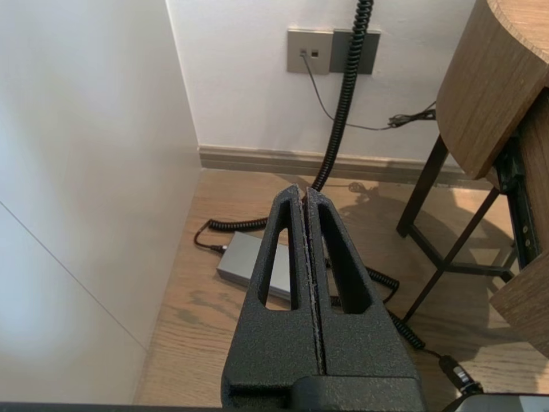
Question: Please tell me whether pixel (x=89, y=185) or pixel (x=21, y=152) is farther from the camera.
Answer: pixel (x=89, y=185)

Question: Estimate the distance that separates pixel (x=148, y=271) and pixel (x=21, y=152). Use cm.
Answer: 38.2 cm

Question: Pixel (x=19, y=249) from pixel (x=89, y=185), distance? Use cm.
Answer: 13.6 cm

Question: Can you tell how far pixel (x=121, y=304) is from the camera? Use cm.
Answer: 59.6 cm

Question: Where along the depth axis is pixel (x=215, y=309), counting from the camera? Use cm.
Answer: 76.5 cm

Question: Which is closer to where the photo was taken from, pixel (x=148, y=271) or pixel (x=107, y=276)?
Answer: pixel (x=107, y=276)

